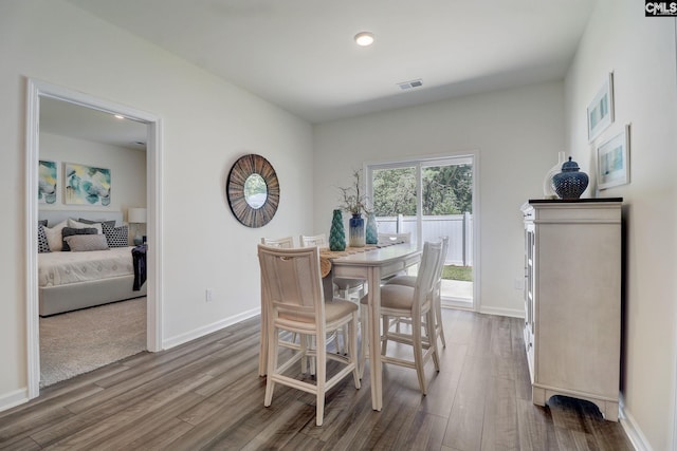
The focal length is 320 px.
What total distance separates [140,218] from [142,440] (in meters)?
5.55

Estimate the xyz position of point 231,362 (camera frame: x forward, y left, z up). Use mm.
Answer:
(2520, 853, -1093)

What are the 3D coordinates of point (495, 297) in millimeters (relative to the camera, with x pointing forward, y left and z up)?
(3750, -1858, -851)

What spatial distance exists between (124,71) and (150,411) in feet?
8.14

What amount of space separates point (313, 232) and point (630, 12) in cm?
404

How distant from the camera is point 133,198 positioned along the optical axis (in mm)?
6516

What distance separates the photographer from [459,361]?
8.18 ft

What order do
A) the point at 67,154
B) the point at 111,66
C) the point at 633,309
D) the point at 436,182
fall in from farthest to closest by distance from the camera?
the point at 67,154, the point at 436,182, the point at 111,66, the point at 633,309

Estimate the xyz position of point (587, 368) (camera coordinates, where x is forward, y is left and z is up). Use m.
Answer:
(1.76, -1.38, -0.79)

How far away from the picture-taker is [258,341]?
2.96 metres

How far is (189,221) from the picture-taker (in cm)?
305

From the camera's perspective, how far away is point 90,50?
2.31m

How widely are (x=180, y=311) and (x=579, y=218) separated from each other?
124 inches

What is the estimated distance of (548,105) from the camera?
348 cm

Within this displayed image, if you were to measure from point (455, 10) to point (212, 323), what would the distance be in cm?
347

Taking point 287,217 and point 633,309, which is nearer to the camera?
point 633,309

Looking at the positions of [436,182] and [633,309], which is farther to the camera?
[436,182]

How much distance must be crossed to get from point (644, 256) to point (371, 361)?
148cm

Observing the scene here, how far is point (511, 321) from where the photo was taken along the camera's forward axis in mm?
3471

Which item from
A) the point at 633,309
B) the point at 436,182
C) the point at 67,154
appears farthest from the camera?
the point at 67,154

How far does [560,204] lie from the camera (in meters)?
1.80

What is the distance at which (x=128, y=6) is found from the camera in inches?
87.3

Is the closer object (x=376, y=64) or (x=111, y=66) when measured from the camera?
(x=111, y=66)
